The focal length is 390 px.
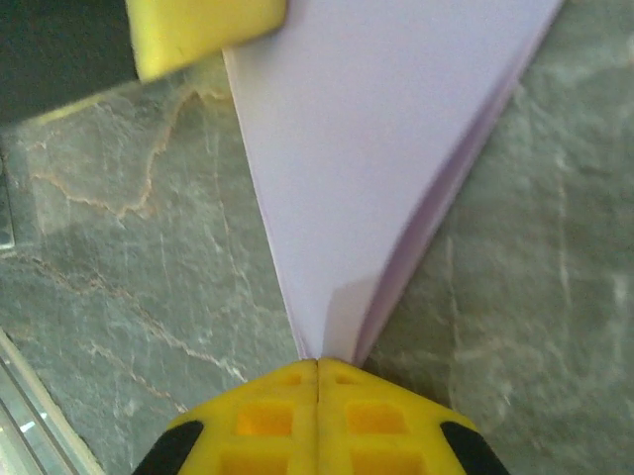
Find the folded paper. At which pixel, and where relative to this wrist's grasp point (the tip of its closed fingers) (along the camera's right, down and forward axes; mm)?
(376, 139), offset (11, -55, -14)

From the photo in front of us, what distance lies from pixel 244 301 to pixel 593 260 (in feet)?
0.27

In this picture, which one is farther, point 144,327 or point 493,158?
point 144,327

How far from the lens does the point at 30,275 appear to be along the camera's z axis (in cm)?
19.7

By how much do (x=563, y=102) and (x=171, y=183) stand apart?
0.344 ft

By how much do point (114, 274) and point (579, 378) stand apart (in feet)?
0.49

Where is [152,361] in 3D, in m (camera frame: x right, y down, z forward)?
(-0.061, 0.046, 0.139)

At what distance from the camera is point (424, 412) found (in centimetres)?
6.7

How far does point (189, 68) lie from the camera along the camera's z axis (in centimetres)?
11.2

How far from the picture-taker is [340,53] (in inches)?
3.22

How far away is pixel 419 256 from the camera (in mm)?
78

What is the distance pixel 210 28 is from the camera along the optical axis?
0.07 metres

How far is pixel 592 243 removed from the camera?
6.2cm

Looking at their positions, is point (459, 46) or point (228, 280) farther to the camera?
point (228, 280)

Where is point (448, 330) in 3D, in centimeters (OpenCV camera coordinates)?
(2.5, 1.9, 7.6)

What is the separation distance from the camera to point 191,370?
126 mm

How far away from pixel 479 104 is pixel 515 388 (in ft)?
0.17

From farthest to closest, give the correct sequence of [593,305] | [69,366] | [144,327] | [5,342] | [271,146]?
[5,342] > [69,366] > [144,327] > [271,146] > [593,305]
